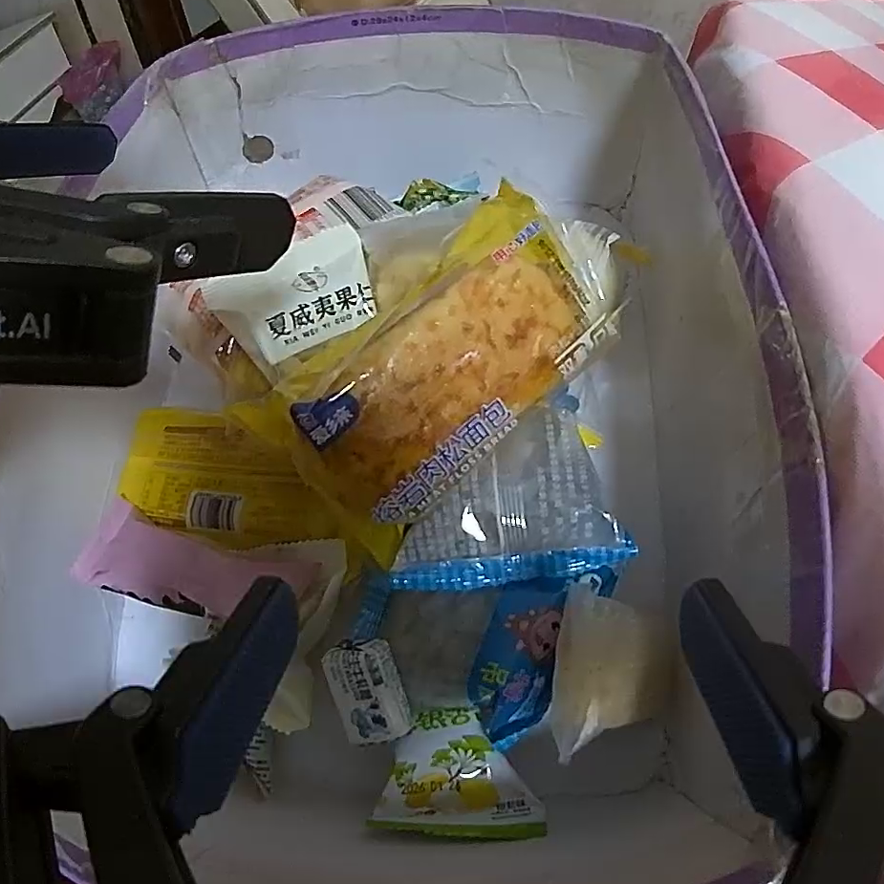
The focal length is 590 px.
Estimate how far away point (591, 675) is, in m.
0.15
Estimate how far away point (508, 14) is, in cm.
20.8
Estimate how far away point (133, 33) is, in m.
1.32
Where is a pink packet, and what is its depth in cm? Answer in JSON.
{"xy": [143, 561], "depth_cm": 17.6}
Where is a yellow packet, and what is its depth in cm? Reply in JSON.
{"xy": [441, 376], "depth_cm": 17.8}
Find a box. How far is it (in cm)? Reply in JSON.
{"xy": [589, 113], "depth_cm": 24.7}
